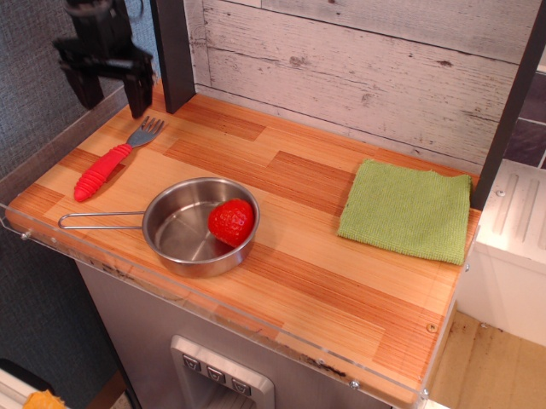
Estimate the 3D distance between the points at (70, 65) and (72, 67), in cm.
0.3
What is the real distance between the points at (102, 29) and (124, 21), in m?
0.036
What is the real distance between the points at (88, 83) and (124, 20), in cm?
7.5
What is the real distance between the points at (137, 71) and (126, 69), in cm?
1.8
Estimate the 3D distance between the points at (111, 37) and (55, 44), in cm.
6.3
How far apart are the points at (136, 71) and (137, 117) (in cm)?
4.9
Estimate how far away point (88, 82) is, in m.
0.510
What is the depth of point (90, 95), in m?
0.517
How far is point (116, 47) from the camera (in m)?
0.474
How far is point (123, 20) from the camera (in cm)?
47.5
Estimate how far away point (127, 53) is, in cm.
47.1
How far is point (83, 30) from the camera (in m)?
0.453
